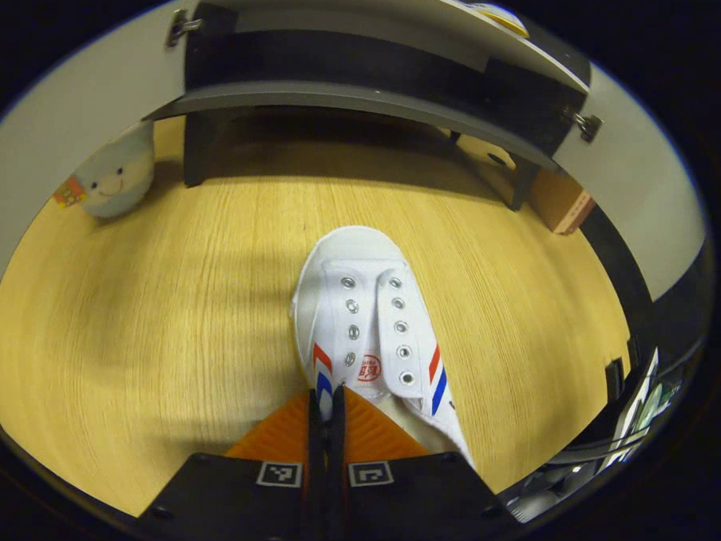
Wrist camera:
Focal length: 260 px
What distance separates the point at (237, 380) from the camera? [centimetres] 14.3 cm
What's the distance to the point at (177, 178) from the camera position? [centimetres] 24.4 cm
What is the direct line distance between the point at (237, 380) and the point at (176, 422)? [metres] 0.062 m
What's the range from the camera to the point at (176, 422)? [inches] 4.3 in
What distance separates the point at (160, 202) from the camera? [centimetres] 21.6 cm
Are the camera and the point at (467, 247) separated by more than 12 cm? yes
